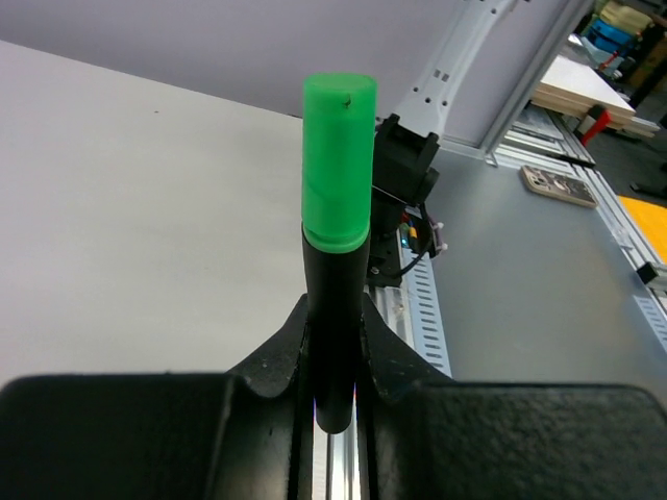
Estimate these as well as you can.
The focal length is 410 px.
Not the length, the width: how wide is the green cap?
1.4 centimetres.

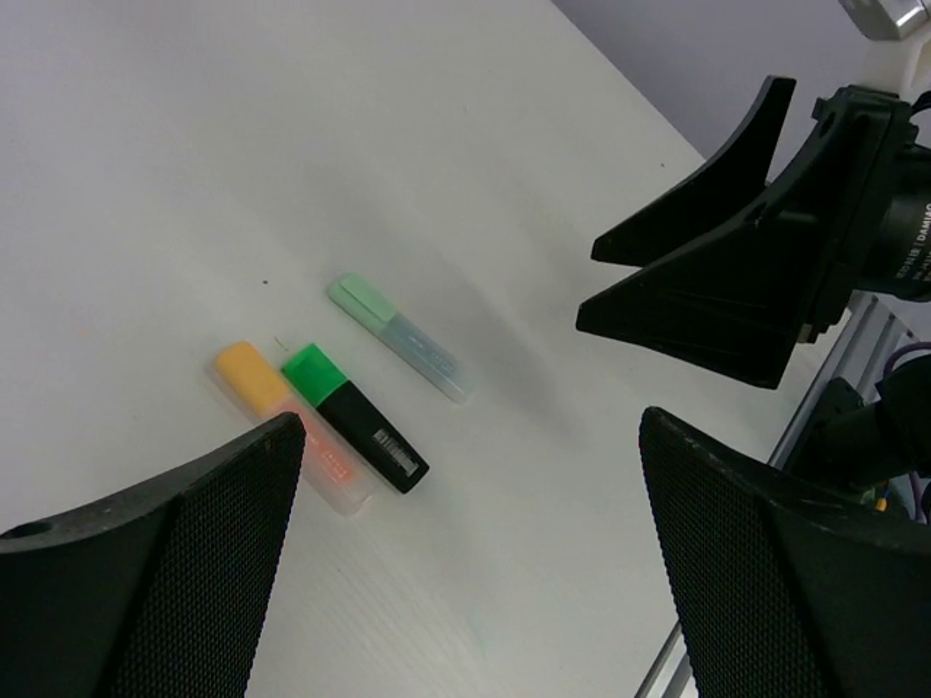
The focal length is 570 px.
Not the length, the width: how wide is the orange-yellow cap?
2.4 centimetres.

